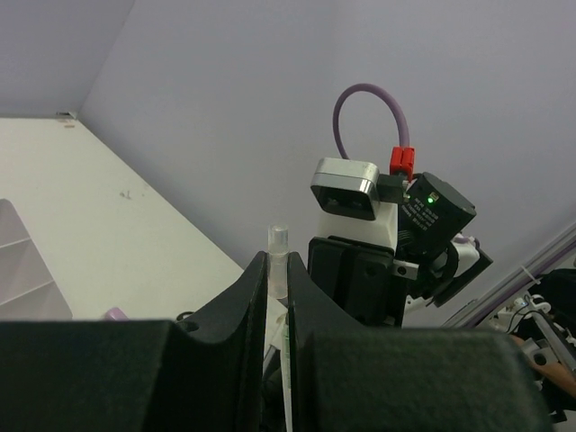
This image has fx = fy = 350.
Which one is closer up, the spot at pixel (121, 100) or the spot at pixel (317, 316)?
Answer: Between the spot at pixel (317, 316) and the spot at pixel (121, 100), the nearer to the camera turns out to be the spot at pixel (317, 316).
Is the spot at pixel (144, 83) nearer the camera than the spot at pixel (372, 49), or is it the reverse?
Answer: Of the two, the spot at pixel (144, 83) and the spot at pixel (372, 49), the one nearest the camera is the spot at pixel (372, 49).
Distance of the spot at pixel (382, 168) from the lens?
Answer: The spot at pixel (382, 168) appears at a camera distance of 29 in.
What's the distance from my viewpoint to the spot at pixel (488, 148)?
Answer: Along the camera's viewing axis, the spot at pixel (488, 148) is 26 in out.
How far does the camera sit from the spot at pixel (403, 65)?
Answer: From where the picture was taken, the spot at pixel (403, 65) is about 26 in away.
